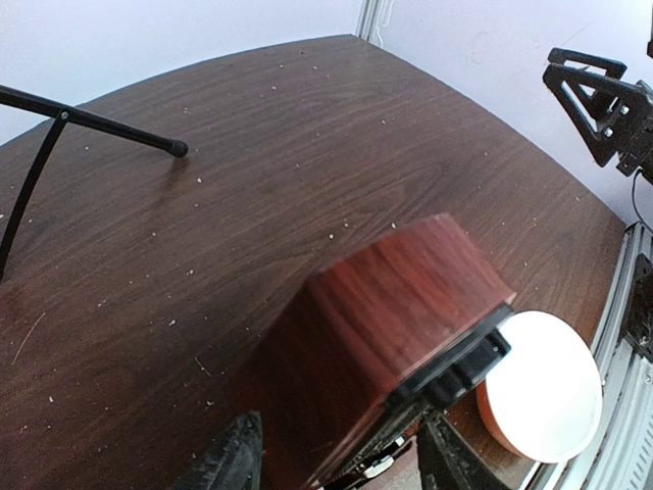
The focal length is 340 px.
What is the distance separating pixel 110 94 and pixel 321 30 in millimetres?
452

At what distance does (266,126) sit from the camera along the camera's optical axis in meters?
0.41

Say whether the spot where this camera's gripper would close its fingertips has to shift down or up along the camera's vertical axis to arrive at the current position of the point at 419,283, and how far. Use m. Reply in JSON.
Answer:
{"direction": "up", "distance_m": 0.047}

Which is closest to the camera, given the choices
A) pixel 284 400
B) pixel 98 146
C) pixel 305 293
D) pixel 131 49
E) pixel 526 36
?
pixel 305 293

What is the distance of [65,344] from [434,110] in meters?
0.57

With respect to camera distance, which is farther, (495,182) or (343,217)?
(495,182)

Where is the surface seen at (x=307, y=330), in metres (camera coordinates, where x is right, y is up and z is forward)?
(-0.005, -0.014, 0.065)

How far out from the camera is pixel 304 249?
30.4 cm

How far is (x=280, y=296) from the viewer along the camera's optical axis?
0.897ft

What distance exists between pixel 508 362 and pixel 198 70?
58.2 cm

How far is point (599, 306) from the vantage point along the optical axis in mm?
327

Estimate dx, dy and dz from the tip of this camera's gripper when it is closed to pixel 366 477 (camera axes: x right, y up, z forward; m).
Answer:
(0.013, -0.047, 0.038)

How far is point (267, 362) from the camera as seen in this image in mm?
90

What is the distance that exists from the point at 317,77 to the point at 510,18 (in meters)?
0.38

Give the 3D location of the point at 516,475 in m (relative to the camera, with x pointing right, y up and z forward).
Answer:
(0.144, -0.175, 0.209)

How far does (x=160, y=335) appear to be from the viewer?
23.4 centimetres

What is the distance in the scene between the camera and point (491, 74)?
0.57m

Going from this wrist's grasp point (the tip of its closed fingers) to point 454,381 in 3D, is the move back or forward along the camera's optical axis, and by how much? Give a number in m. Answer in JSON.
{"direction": "back", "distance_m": 0.039}

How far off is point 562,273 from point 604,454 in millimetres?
212

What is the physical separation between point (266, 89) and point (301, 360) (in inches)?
19.09

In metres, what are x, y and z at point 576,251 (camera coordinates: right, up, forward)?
(0.316, 0.004, 0.375)

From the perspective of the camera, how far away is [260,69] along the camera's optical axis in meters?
0.50

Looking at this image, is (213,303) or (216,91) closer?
(213,303)

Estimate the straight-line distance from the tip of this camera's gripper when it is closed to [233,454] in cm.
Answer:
3.5

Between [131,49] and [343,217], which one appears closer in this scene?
[343,217]

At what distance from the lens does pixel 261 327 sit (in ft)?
0.84

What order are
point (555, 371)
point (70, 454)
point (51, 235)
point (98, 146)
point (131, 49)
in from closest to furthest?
point (70, 454), point (555, 371), point (51, 235), point (98, 146), point (131, 49)
